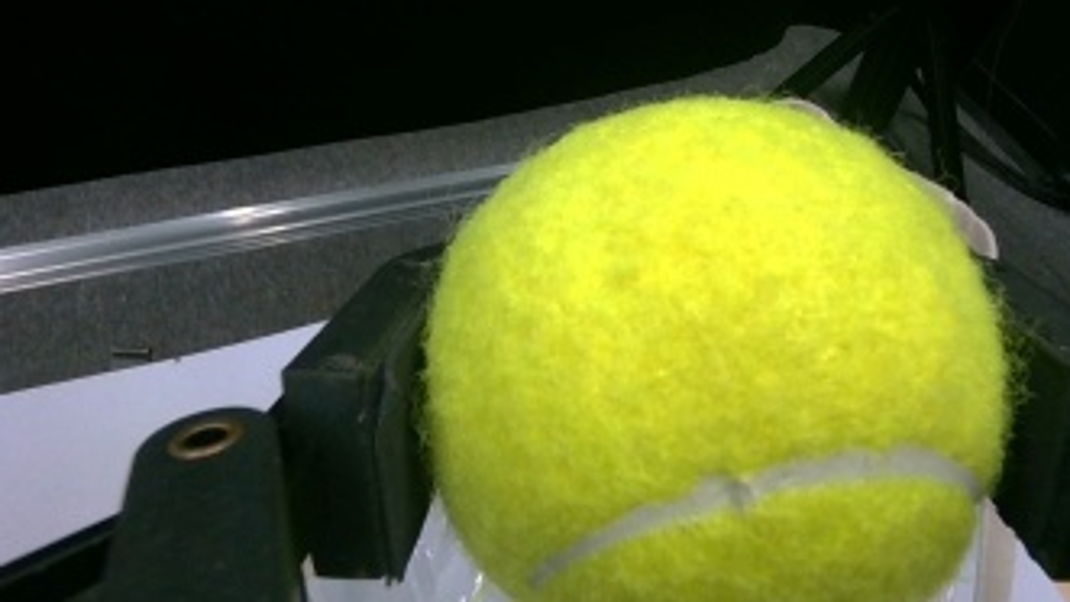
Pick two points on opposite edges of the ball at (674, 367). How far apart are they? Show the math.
Physical size ≈ 6.0 cm
Opposite edges: (428, 367), (1006, 367)
Size in pixels = 1006 - 428 = 578 px
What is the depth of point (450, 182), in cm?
132.7
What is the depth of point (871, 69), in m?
1.42
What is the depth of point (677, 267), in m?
0.06
